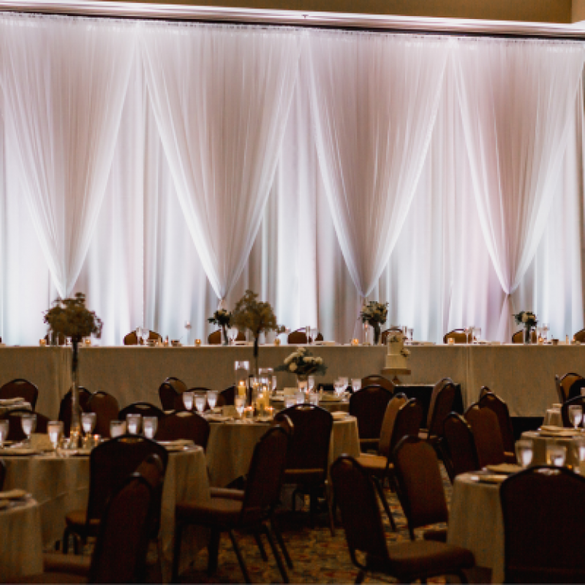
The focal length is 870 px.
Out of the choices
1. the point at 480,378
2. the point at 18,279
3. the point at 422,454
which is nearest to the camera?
the point at 422,454

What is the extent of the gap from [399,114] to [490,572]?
9902 millimetres

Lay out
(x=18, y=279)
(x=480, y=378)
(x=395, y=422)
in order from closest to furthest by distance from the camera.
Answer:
(x=395, y=422)
(x=480, y=378)
(x=18, y=279)

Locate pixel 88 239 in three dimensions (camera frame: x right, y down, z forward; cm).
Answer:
(-285, -75, 1220)

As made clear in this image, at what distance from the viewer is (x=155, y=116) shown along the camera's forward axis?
1237 centimetres

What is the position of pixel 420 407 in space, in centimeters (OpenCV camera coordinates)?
(98, 88, 664)

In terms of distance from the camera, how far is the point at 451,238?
43.7 feet

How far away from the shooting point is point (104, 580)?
3160mm

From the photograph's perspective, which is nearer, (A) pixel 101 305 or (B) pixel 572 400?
(B) pixel 572 400

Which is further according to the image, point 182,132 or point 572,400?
point 182,132

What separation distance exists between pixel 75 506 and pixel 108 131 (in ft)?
27.8

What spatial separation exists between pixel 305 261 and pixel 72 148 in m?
3.70

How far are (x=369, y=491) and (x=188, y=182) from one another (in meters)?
9.33

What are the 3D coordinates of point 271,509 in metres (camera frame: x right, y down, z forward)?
(-0.11, 1.20, 4.81)

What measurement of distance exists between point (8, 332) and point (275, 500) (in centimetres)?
839

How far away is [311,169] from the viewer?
42.6ft

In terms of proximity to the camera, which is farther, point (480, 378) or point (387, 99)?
point (387, 99)

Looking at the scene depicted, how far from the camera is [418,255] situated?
43.5 feet

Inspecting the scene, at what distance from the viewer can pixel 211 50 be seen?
12.4m

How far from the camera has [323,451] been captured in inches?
228

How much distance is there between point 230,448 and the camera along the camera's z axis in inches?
231

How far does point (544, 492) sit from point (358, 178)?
9.62 m

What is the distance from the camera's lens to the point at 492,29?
12930 mm
